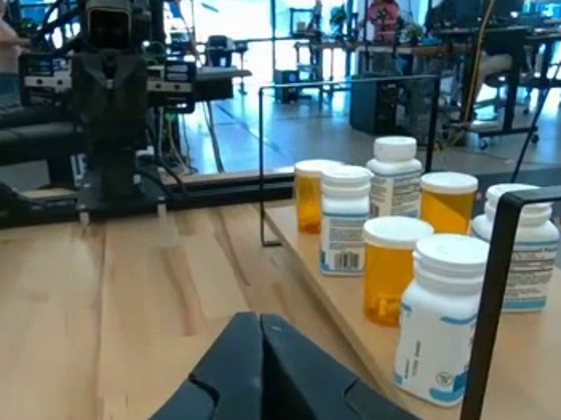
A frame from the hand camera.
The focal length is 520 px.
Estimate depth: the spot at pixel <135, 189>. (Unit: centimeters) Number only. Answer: 72.7
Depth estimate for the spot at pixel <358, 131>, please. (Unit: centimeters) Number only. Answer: 382.9
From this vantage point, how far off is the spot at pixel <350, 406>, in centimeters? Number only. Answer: 6.6
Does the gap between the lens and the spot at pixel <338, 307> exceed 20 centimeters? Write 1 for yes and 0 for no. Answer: 1
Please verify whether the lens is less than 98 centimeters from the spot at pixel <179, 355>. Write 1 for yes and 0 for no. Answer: 1
